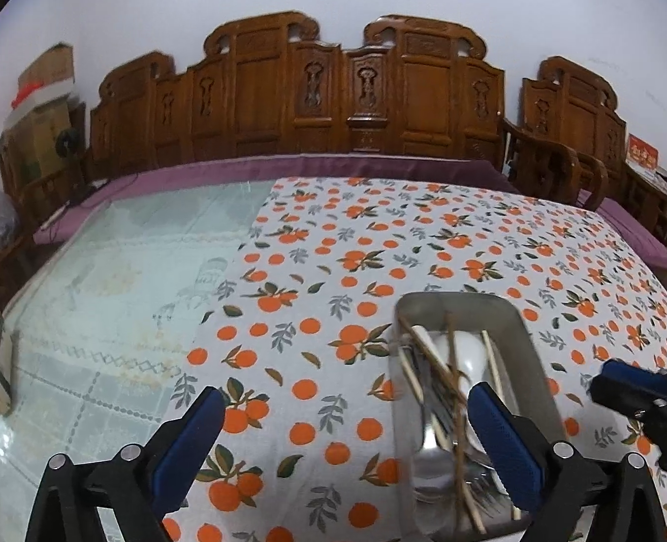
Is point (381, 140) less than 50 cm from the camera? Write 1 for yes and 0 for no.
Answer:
0
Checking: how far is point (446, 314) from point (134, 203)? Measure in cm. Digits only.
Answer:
74.1
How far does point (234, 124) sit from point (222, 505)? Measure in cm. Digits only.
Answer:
134.7
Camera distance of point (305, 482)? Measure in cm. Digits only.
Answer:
18.1
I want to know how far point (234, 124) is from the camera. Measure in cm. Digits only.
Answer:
117.1
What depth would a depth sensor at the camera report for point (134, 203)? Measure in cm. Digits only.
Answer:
63.1
